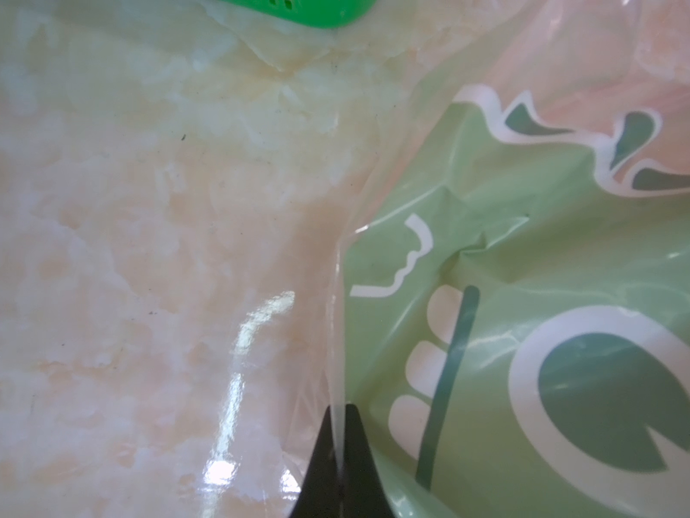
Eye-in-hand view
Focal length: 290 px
Q: How far would I have to move to get from the surface at (x=133, y=365) to the surface at (x=203, y=256) in a straight line?
A. 4.6 inches
B. 2.1 inches
A: B
Q: Estimate the camera's range to the surface at (x=157, y=427).
A. 5.0 inches
B. 2.5 inches
C. 1.2 inches
D. 0.6 inches
A: A
Q: Find the depth of the surface at (x=86, y=185).
A. 2.4 inches
B. 7.6 inches
C. 3.5 inches
D. 5.2 inches
A: D
